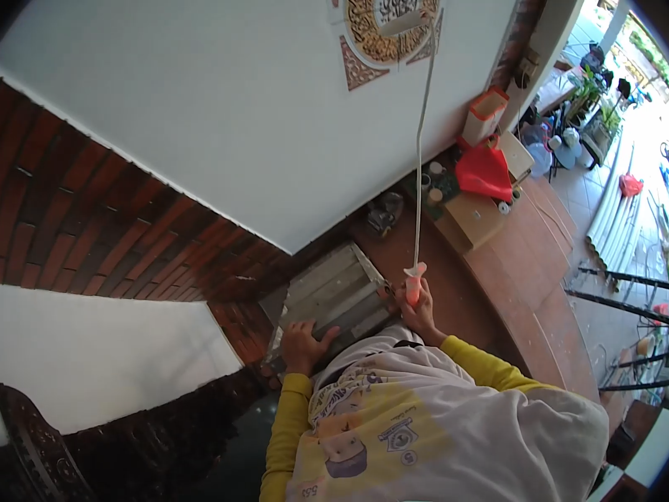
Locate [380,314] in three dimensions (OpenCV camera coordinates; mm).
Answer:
(102, 139, 552)

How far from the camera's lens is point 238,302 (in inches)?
59.69

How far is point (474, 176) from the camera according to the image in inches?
46.02

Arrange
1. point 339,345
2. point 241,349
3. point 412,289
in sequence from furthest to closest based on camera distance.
point 241,349
point 339,345
point 412,289

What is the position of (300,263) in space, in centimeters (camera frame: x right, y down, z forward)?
(-24.1, 8.6, 183.4)

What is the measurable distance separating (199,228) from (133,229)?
0.22m

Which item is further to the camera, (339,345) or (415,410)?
(339,345)

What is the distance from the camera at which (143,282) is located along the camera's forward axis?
0.71 metres

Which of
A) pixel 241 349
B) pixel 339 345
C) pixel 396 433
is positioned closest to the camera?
pixel 396 433

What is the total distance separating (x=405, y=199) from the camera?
1.46 m

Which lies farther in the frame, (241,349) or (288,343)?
(241,349)

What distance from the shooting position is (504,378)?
331mm

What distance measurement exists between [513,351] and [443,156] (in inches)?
51.58

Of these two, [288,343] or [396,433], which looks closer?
[396,433]

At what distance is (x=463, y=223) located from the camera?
1172 millimetres

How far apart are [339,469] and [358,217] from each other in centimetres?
131.9

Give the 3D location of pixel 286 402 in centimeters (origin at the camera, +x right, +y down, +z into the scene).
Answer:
(-9.1, 29.6, 43.2)

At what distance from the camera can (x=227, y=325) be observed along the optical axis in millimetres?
1240

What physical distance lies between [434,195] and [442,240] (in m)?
0.28

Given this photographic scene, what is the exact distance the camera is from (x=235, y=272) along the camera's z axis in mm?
1142

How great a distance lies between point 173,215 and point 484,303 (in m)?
1.59

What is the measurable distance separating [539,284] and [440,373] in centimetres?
153.5

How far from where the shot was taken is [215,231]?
76.8 centimetres
